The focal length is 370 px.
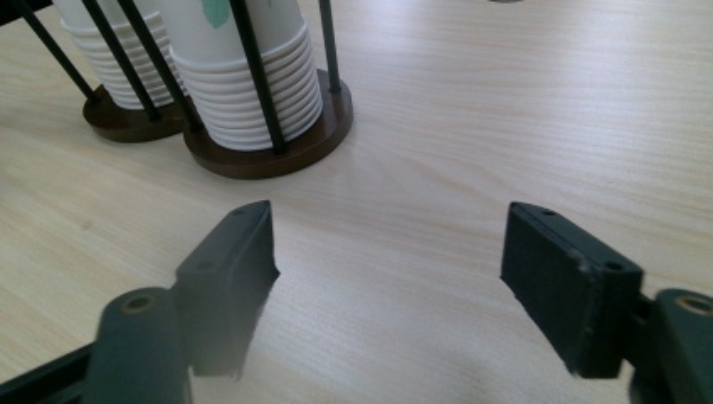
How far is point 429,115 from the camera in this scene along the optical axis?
0.231m

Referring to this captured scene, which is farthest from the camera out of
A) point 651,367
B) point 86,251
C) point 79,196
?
point 79,196

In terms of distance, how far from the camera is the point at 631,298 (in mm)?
67

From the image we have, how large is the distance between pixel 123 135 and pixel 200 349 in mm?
222

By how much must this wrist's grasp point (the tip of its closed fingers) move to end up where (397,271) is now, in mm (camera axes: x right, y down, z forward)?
(9, 24, 47)

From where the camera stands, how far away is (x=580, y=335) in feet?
0.234

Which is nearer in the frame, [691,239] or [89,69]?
[691,239]

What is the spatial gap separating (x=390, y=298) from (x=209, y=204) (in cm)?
11.2

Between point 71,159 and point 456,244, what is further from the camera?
point 71,159

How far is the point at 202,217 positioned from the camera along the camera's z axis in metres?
0.193

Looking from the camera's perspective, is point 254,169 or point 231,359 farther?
point 254,169

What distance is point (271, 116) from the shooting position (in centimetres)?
18.6

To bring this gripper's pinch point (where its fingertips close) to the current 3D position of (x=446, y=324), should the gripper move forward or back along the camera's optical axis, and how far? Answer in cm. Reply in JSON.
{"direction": "forward", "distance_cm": 2.9}

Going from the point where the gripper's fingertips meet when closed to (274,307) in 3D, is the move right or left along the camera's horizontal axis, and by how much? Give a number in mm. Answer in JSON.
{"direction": "left", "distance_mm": 43}

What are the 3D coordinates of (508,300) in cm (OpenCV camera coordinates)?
(6.1, 3.9, 14.5)

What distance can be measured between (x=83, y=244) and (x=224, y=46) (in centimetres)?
12.6

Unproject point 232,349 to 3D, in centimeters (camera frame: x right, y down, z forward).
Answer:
(-2.4, 2.9, 7.1)

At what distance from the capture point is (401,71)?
26.9 centimetres

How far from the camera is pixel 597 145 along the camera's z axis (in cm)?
19.7

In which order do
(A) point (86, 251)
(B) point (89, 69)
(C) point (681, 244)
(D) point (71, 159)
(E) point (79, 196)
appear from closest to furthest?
(C) point (681, 244), (A) point (86, 251), (E) point (79, 196), (D) point (71, 159), (B) point (89, 69)

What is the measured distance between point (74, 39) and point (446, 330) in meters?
0.271

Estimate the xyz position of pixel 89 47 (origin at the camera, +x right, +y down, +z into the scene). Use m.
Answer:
(-0.162, -0.094, 0.221)

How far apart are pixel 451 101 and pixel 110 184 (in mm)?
218

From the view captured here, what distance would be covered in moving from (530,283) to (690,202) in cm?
13.7

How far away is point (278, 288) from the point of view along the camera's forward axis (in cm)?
16.0

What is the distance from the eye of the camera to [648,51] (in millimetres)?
255

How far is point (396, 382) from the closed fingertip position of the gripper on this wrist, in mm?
61
